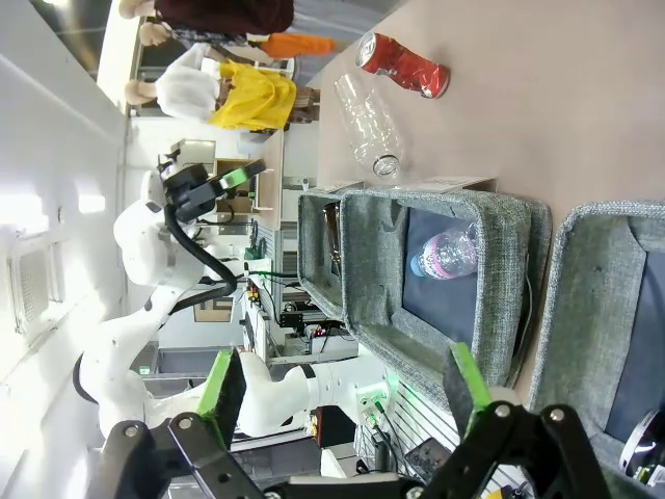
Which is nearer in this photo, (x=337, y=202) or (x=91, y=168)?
(x=337, y=202)

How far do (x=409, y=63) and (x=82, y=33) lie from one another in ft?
18.98

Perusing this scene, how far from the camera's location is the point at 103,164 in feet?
12.97

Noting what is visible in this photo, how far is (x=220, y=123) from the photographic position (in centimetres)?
221.3

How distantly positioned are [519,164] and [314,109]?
221.3 centimetres

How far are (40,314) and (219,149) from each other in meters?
3.82

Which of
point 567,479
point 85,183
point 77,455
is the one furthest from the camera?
point 85,183

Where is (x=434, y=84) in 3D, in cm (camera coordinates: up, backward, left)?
(23.5, -45.9, -13.9)

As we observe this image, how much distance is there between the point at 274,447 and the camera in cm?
367.1

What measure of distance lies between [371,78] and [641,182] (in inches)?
22.16

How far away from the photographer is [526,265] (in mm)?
320

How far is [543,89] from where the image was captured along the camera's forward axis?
31.0 centimetres

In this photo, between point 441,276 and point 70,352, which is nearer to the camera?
point 441,276

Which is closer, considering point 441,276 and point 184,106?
point 441,276

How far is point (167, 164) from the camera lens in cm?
62.1

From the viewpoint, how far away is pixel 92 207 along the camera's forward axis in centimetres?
366.1

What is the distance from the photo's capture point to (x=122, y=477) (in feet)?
0.23

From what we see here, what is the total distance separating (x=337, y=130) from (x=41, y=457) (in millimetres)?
2974

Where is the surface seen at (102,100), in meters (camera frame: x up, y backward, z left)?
(1.893, -3.633, 2.764)

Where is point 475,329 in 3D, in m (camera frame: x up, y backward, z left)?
(-0.063, -0.311, -0.126)

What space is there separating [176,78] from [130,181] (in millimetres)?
3520

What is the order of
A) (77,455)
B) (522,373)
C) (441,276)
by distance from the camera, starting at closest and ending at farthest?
(522,373), (441,276), (77,455)

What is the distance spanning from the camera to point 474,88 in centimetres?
41.1
